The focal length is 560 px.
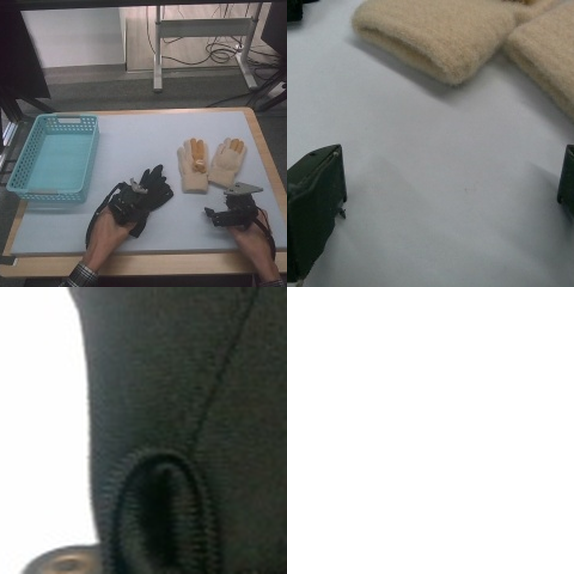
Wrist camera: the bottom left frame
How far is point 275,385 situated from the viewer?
7.1cm

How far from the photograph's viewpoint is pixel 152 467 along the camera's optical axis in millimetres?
74

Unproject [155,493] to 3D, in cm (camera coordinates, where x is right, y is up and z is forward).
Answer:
(0.2, -0.8, 7.4)

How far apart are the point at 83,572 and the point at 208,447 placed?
2.7 cm

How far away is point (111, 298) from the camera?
0.260 feet

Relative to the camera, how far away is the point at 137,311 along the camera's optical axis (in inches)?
3.04

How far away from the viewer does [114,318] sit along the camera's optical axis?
0.079 metres

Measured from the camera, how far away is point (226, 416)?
0.072 m

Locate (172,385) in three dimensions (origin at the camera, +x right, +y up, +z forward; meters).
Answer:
(0.004, 0.006, 0.074)

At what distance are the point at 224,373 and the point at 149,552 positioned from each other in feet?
0.082

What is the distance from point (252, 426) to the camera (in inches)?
2.83

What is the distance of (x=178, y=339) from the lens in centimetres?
7.4

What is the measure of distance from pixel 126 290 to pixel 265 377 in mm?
22

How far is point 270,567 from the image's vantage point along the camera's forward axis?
2.75 inches

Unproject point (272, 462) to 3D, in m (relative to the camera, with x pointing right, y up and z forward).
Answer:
(0.017, -0.004, 0.072)
